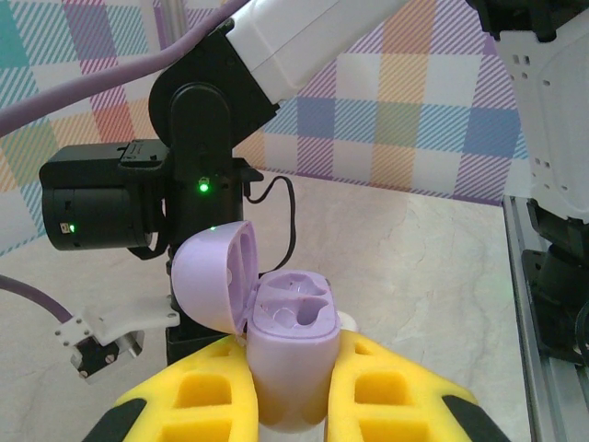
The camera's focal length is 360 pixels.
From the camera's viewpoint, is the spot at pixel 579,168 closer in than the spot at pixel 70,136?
Yes
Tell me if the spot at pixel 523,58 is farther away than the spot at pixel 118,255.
No
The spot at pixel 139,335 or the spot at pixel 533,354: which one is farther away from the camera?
spot at pixel 533,354
